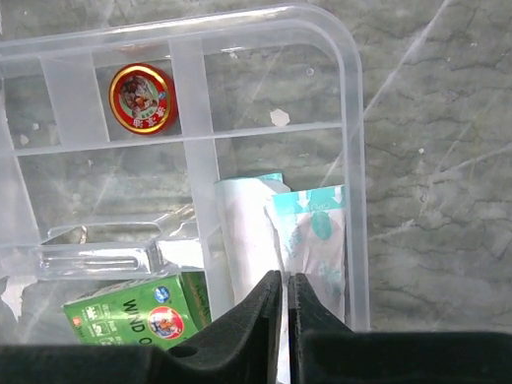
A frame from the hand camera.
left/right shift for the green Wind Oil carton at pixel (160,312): 53 mm to the left.
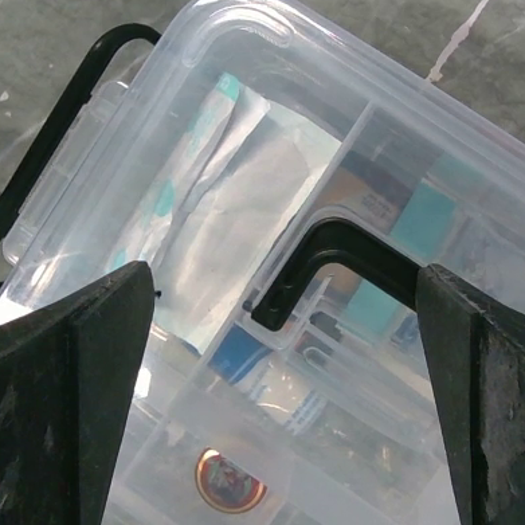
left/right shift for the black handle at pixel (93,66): 115 mm to the left.
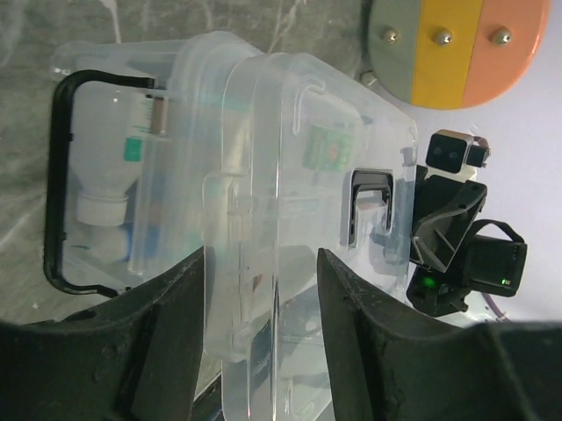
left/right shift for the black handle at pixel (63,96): 97 mm to the left.
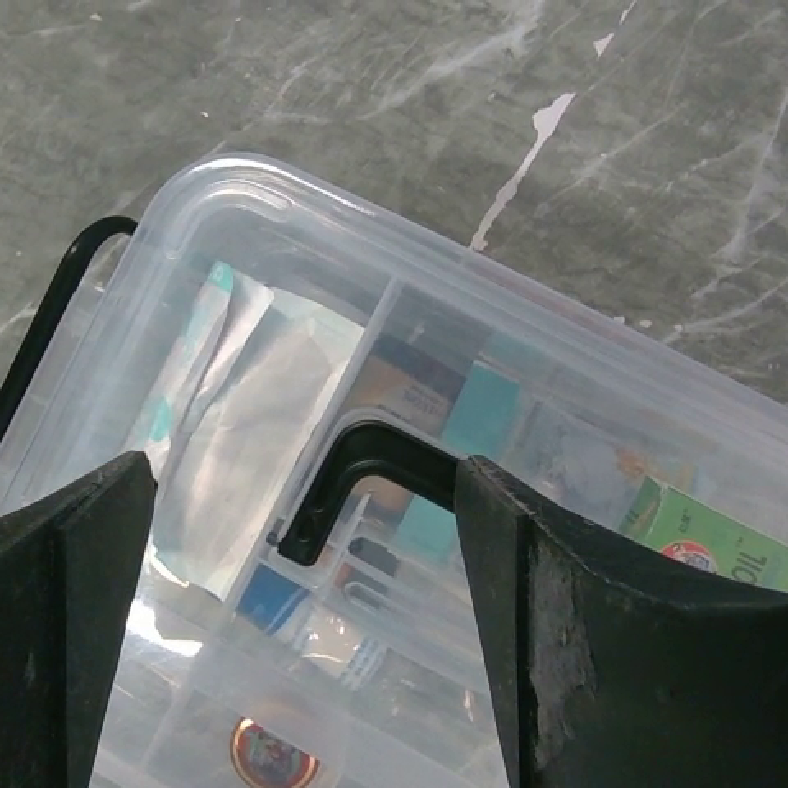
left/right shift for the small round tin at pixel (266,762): 25 mm to the left.
